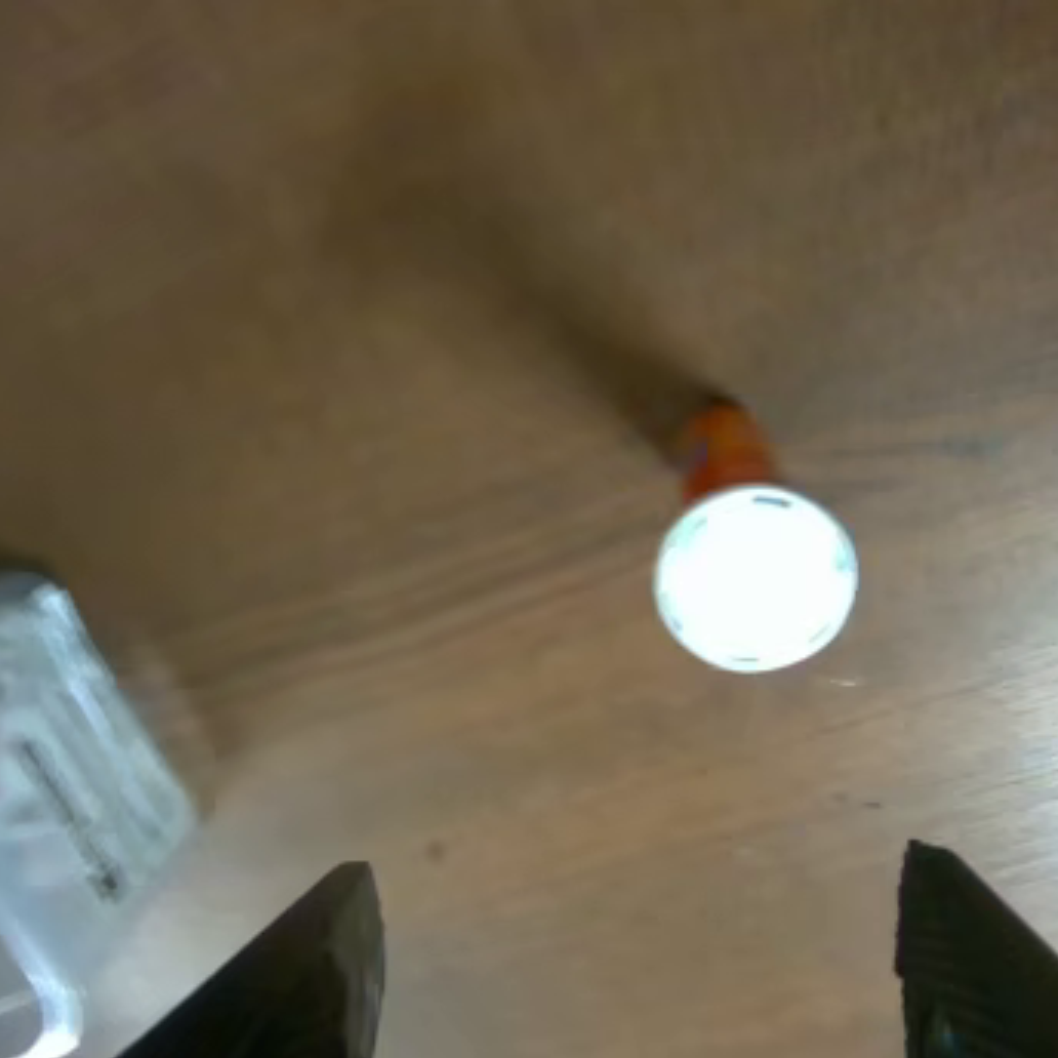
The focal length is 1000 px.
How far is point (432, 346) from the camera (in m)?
0.306
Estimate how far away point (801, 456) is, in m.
0.308
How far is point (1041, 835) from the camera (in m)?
0.339
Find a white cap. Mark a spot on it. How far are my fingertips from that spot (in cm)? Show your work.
Where the fingertips would meet: pixel (598, 917), depth ≈ 9.5 cm
White cap: pixel (755, 558), depth ≈ 17.7 cm
Ahead = object depth − fingertip depth = 17.7 − 9.5 = 8.2 cm
Right of the fingertips ≈ 2.8 cm
Down from the fingertips ≈ -3.3 cm
Distance = √(ahead² + right² + down²) = √(8.2² + 2.8² + (-3.3)²) = 9.3 cm
